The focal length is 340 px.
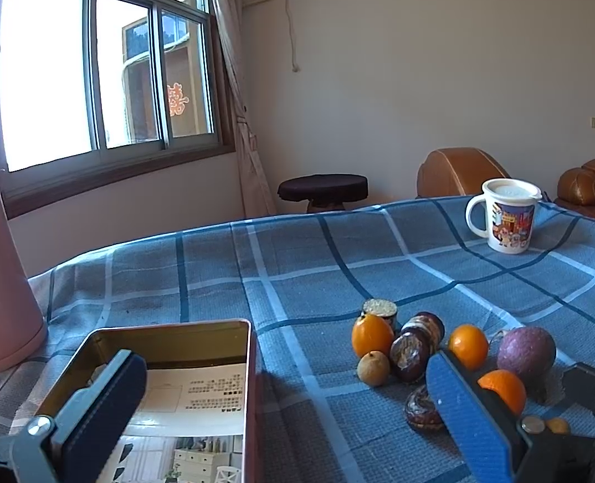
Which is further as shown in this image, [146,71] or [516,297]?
[146,71]

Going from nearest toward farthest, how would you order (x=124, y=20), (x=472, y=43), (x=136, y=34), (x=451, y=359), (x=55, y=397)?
(x=451, y=359)
(x=55, y=397)
(x=124, y=20)
(x=136, y=34)
(x=472, y=43)

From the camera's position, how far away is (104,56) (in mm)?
1268

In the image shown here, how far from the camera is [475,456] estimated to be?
2.70 inches

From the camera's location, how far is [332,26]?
2.192 m

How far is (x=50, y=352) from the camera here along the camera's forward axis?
289 millimetres

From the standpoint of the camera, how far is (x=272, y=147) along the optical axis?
8.587ft

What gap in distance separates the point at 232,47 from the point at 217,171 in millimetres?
899

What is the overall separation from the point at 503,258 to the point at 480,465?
44.8 centimetres

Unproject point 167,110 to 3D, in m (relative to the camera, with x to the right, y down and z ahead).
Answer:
(-0.724, -0.746, 1.712)

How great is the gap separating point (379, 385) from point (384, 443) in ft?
0.193

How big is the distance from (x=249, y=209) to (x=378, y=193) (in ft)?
3.262

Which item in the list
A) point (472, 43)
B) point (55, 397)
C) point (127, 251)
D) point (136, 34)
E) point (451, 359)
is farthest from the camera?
point (472, 43)

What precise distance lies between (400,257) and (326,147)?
7.179ft

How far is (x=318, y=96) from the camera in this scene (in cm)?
240.7

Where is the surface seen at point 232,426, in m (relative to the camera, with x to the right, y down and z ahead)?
(-0.044, 0.127, 0.206)

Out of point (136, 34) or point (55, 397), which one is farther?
point (136, 34)

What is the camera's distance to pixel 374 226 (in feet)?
1.619

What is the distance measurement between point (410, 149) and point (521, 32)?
1392 mm

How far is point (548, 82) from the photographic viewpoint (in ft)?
6.076

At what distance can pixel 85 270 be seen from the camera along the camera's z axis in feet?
1.322

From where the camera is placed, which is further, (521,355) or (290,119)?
(290,119)

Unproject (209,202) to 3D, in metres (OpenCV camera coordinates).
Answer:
(-0.557, -0.251, 2.099)
